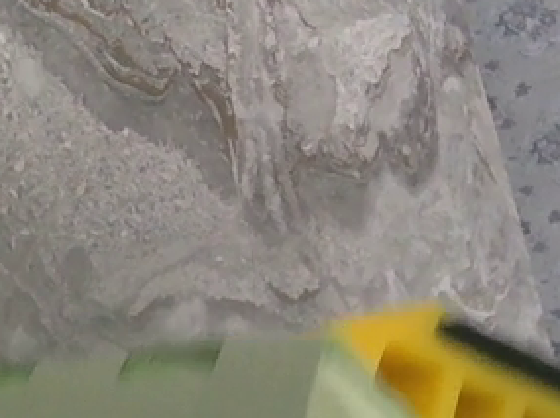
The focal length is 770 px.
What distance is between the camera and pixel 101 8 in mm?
241

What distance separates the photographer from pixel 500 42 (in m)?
0.679

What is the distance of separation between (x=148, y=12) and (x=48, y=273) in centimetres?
10.6

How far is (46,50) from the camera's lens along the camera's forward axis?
0.216 metres

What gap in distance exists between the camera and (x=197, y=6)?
0.290 meters

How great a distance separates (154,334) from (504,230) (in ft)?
1.371

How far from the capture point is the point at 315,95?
36.4 cm

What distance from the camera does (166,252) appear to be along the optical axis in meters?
0.246

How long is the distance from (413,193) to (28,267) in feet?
0.950

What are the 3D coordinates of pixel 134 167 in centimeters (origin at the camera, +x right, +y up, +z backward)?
(-4.6, 1.3, -24.0)

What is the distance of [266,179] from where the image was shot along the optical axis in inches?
12.16

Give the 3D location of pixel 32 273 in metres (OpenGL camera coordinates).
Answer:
(-0.065, -0.017, -0.196)

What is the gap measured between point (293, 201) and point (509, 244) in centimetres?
32.8

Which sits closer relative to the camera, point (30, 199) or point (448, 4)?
point (30, 199)

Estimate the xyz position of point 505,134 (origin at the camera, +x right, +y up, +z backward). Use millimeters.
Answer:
(196, 65, -694)

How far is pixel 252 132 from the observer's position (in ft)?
1.005

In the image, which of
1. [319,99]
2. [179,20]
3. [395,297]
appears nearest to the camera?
[179,20]

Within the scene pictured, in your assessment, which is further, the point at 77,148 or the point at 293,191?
the point at 293,191

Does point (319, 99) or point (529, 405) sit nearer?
point (529, 405)

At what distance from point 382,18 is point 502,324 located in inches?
8.97

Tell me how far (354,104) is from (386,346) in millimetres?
289

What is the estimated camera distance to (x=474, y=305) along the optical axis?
0.502 m

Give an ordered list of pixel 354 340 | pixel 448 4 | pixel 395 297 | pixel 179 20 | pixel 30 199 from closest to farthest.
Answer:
pixel 354 340 → pixel 30 199 → pixel 179 20 → pixel 395 297 → pixel 448 4
